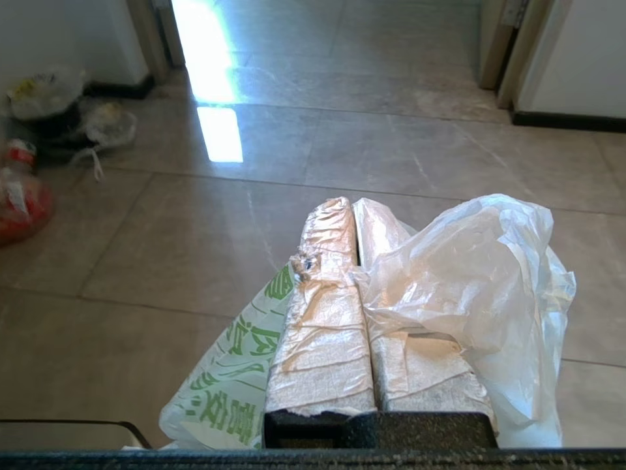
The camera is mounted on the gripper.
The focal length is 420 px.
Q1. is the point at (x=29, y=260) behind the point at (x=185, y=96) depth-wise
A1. No

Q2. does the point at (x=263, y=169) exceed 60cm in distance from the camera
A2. Yes

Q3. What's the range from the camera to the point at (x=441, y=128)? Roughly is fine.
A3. 129cm

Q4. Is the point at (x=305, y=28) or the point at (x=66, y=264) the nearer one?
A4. The point at (x=66, y=264)

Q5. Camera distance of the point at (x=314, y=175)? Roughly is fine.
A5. 115cm

